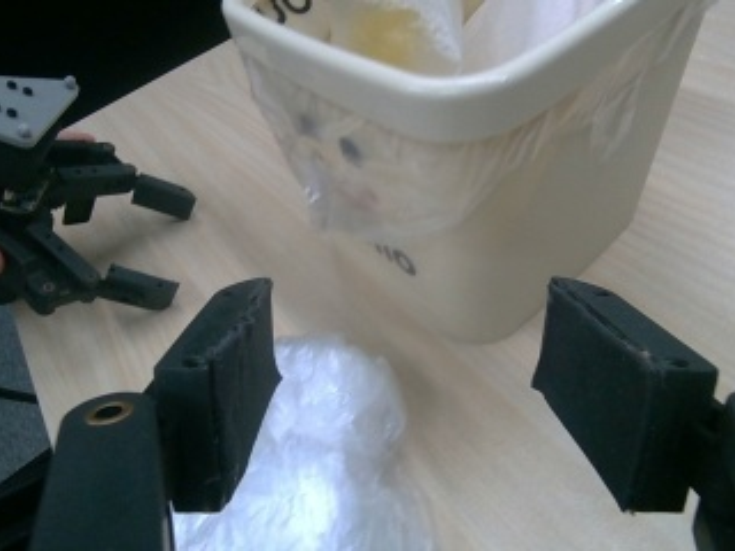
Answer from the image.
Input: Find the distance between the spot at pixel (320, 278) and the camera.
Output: 29.9cm
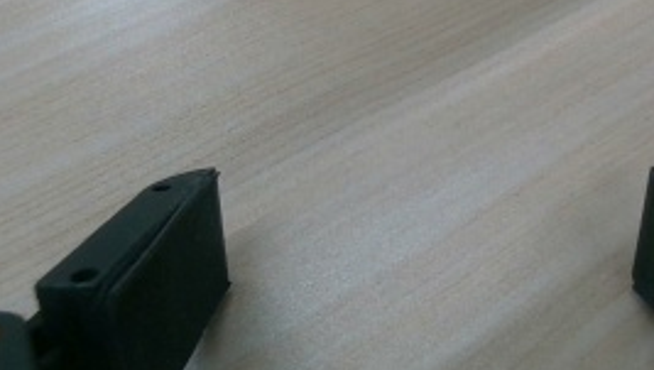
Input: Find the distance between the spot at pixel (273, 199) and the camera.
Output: 11.7cm
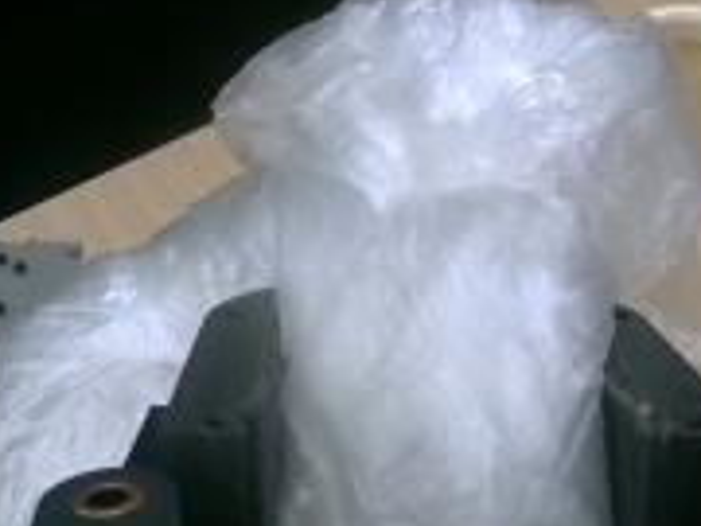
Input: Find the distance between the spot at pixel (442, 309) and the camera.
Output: 9.0cm
